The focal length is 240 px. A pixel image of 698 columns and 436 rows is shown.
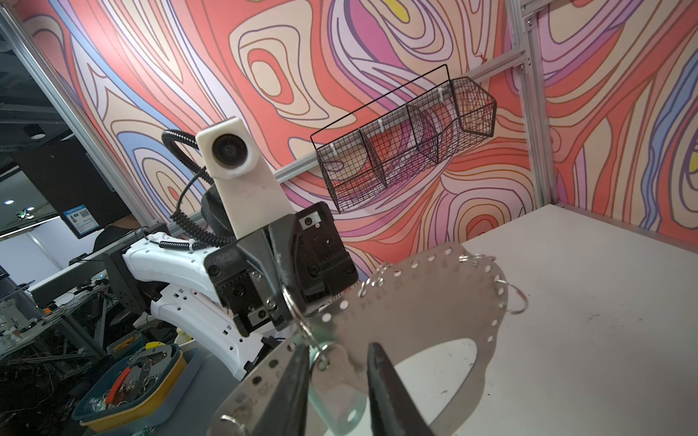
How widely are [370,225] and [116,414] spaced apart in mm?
759

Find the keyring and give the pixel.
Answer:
(517,312)

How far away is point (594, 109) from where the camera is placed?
51.1 centimetres

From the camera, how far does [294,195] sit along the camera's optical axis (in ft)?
2.207

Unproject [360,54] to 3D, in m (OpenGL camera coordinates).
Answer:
(0.061, 0.362, -0.578)

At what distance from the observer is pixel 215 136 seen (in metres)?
0.154

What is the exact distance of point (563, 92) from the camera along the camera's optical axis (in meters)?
0.556

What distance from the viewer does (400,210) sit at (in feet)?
2.319

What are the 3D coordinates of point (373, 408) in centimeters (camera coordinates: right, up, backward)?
(1.3, -5.8, -7.9)

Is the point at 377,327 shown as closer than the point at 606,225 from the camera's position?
Yes

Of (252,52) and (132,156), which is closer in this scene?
(252,52)

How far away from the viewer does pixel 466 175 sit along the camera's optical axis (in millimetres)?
684

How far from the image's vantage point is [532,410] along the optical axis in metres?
0.329

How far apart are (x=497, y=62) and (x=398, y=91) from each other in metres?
0.238

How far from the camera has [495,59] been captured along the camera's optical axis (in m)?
0.580

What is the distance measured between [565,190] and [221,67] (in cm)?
92.3

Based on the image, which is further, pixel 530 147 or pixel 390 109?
pixel 530 147

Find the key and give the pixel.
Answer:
(336, 396)

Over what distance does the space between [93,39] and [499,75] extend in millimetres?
953
